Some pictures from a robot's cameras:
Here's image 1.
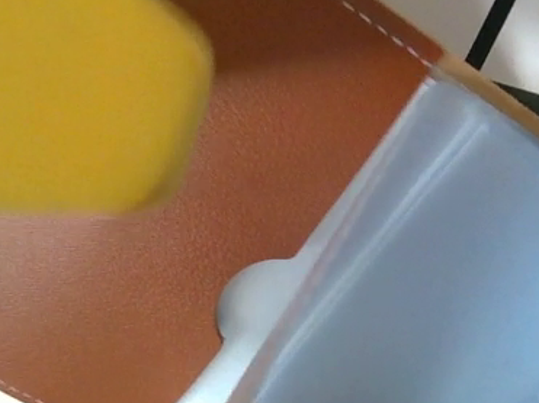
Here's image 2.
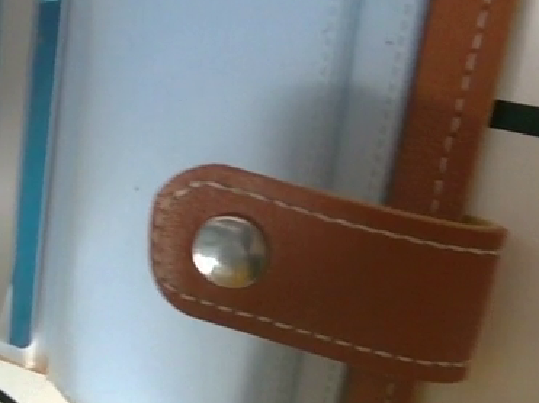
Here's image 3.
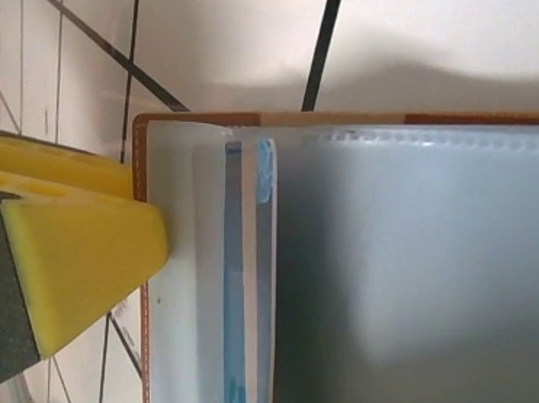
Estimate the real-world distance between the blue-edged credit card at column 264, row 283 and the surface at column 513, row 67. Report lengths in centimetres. 5.4 cm
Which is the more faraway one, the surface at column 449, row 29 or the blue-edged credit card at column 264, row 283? The blue-edged credit card at column 264, row 283
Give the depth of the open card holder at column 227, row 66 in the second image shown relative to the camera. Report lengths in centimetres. 9.4 cm
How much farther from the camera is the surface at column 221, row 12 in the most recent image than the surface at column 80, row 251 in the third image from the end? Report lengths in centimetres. 3.6 cm
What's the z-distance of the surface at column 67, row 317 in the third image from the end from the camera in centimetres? 10.6 cm
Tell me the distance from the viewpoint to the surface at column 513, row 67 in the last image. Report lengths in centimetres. 7.4 cm
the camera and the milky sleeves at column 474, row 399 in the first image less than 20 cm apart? Yes
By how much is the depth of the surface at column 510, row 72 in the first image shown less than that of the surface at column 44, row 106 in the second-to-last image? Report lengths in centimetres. 2.1 cm
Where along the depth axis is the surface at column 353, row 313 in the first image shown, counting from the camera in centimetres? 9.9 cm
